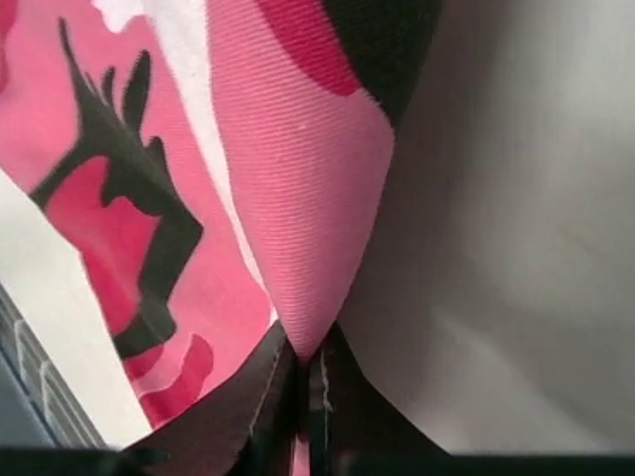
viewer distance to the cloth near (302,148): 10.8 cm
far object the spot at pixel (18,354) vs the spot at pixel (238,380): the spot at pixel (18,354)
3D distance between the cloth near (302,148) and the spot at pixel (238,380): 3.8 cm
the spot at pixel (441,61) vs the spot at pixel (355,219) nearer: the spot at pixel (355,219)
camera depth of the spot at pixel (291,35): 10.0 cm
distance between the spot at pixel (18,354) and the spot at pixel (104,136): 35.5 cm
